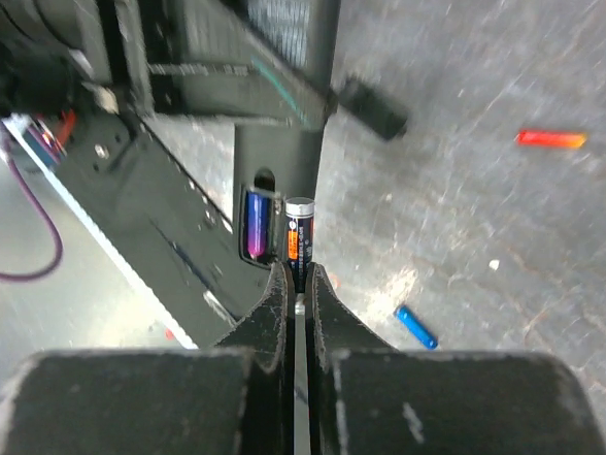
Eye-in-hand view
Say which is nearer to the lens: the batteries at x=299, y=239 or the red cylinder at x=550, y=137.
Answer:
The batteries sits closer.
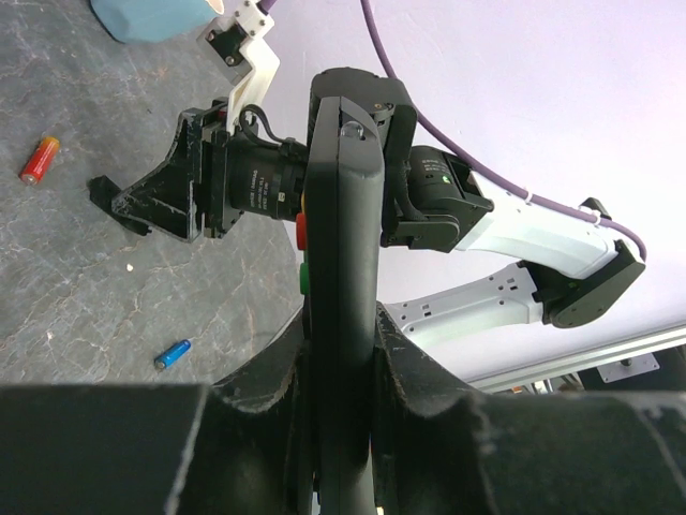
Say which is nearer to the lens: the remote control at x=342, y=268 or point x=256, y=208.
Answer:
The remote control at x=342, y=268 sits closer.
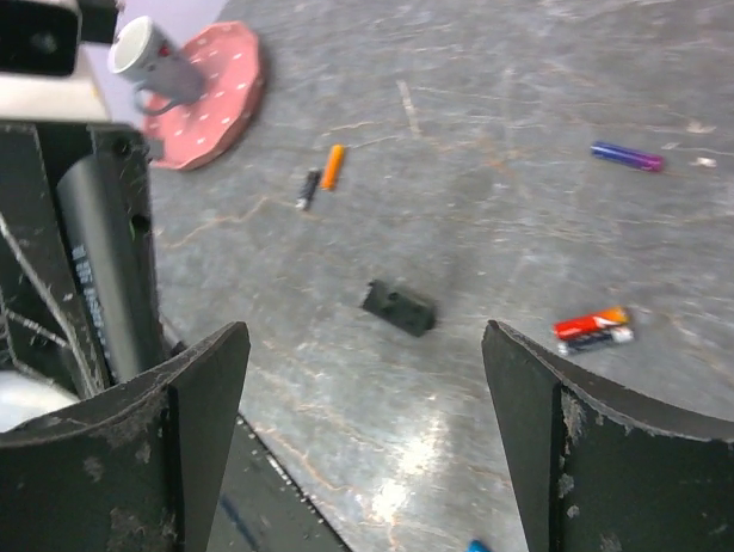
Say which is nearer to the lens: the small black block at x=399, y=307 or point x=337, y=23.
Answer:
The small black block at x=399, y=307 sits closer.
